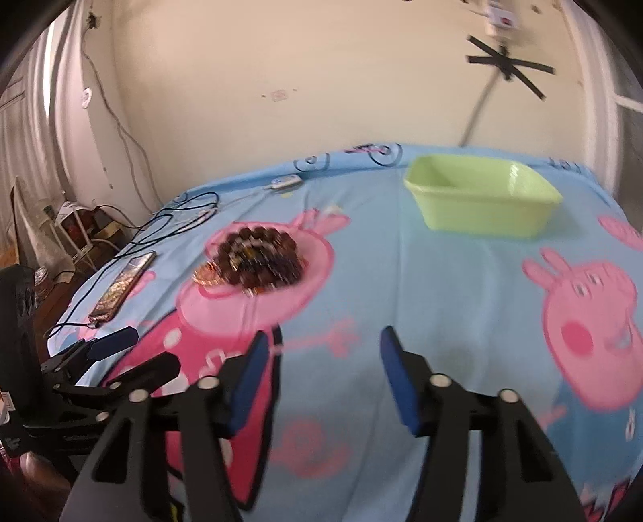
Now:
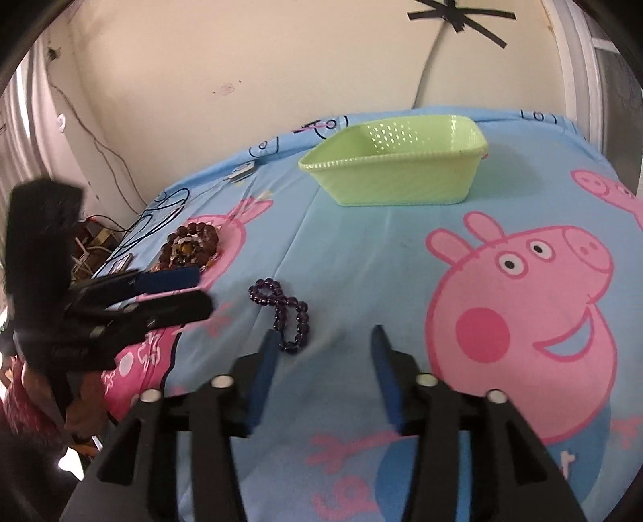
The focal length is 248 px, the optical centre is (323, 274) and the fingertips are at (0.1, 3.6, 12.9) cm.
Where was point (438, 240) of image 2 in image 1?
[530, 269]
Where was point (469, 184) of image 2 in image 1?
[541, 225]
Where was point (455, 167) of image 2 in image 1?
[532, 211]
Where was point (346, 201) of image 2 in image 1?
[442, 227]
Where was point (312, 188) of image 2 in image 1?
[390, 210]
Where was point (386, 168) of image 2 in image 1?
[482, 203]
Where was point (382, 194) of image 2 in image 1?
[473, 225]
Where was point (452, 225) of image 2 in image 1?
[535, 258]
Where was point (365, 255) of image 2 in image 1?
[481, 277]
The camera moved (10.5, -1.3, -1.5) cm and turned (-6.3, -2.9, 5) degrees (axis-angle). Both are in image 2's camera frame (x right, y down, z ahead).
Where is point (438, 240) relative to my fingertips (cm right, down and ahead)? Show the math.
Same point in image 1: (530, 269)
Lens distortion: too large to triangulate
Depth by eye ≈ 16.3 cm
Right of the camera ≈ 8.3 cm
Down from the camera ≈ -2.5 cm
From the fingertips = (right, down, depth) − fingertips = (8.3, -2.5, 16.3) − (0.1, 3.6, 12.9) = (8.2, -6.1, 3.4) cm
Would the fingertips close on that exact spot? no
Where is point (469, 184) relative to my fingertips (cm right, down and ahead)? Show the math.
Same point in image 1: (541, 225)
Lens distortion: too large to triangulate
Depth by eye ≈ 16.7 cm
Right of the camera ≈ 12.0 cm
Down from the camera ≈ -7.4 cm
From the fingertips = (right, down, depth) − fingertips = (12.0, -7.4, 16.7) − (0.1, 3.6, 12.9) = (11.9, -11.0, 3.8) cm
Would the fingertips close on that exact spot? no
